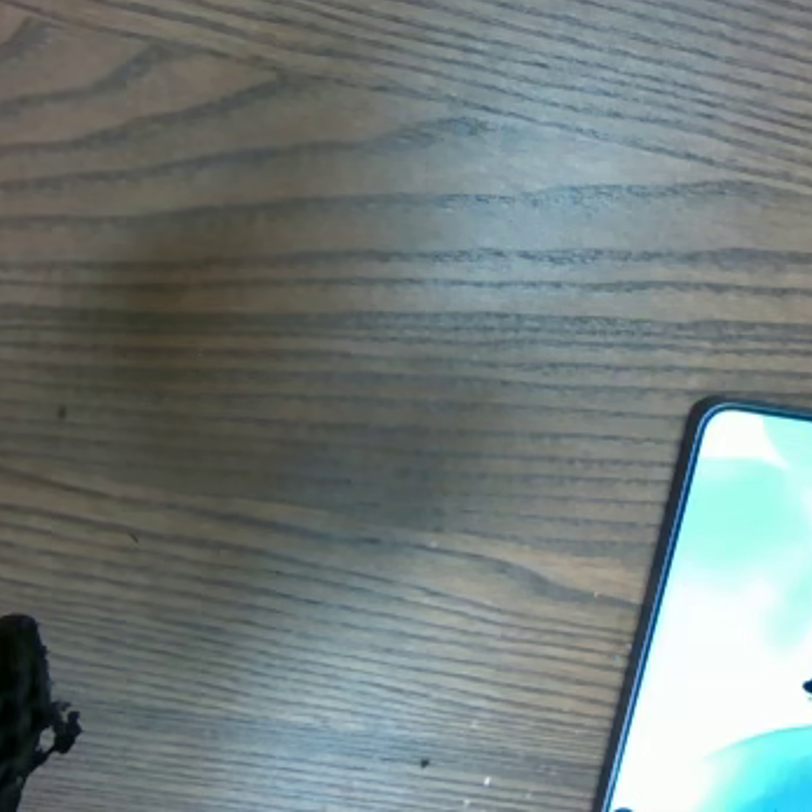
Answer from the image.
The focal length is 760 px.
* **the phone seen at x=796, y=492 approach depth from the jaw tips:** 12.2 centimetres
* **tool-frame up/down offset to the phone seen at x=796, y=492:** down 5.5 centimetres
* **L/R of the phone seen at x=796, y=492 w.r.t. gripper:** right
